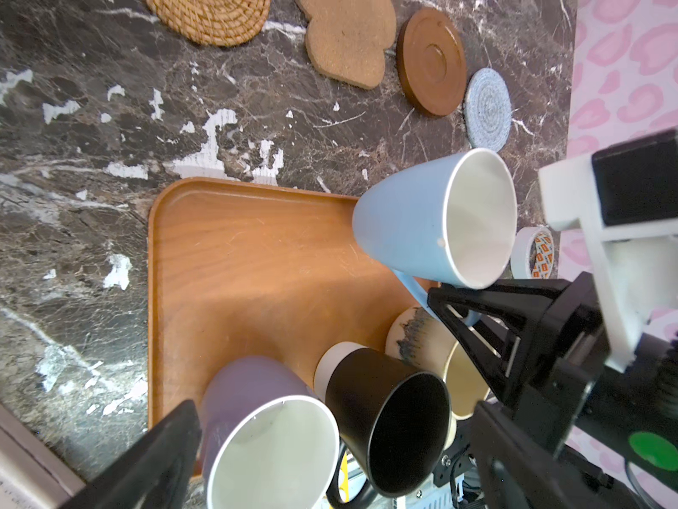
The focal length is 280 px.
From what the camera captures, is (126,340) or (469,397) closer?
(126,340)

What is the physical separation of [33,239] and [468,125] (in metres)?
0.45

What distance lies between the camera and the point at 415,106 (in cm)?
33.8

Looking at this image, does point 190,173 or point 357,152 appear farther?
point 357,152

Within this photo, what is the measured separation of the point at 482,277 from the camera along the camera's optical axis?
0.651ft

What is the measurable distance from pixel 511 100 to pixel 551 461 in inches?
19.98

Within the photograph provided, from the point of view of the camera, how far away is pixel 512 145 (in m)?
0.45

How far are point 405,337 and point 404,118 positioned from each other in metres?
0.23

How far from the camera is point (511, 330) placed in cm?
17.2

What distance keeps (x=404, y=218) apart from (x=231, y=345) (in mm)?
173

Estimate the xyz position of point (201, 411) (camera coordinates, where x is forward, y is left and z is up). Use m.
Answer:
(0.207, 0.101, -0.108)

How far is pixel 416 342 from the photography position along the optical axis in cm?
27.4

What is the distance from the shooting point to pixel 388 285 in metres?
0.33

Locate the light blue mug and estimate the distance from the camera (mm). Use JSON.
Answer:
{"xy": [407, 230], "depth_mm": 184}

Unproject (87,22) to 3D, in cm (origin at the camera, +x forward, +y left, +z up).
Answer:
(18.3, 16.6, 14.3)

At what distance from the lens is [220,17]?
21.9cm

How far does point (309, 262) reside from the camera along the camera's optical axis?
27.5 centimetres

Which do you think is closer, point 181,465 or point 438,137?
point 181,465
